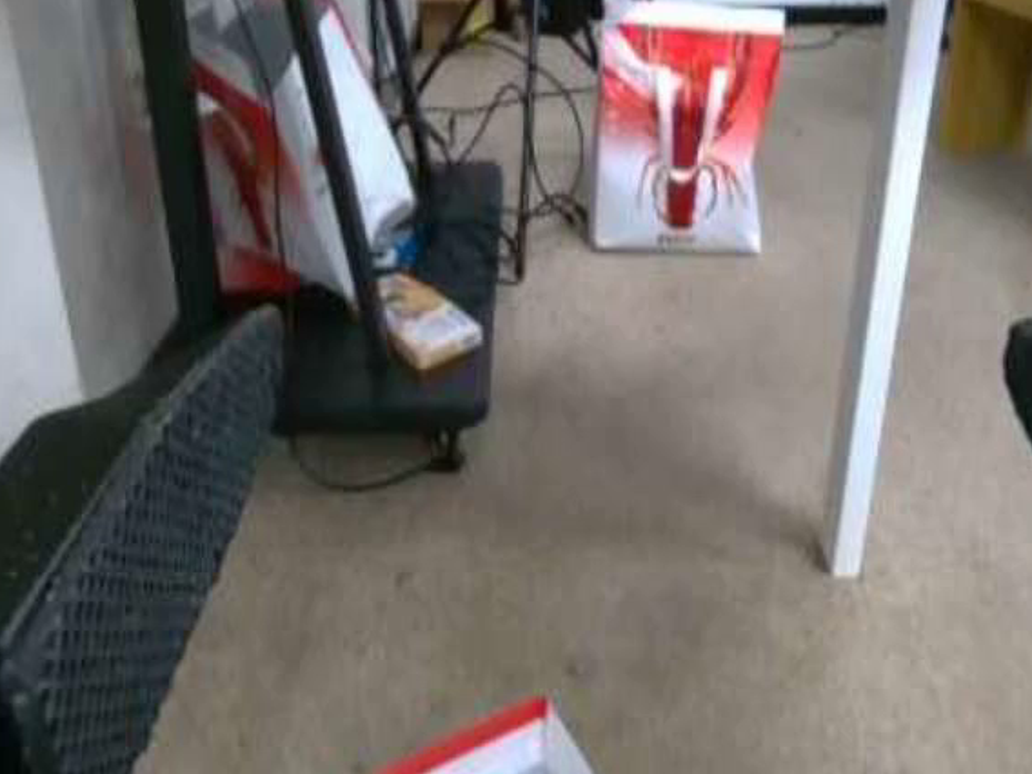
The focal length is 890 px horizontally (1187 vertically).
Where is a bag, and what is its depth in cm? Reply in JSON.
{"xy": [691, 71], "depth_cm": 140.2}
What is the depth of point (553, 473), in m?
1.038
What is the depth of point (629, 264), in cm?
145.5
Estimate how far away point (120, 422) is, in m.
0.087
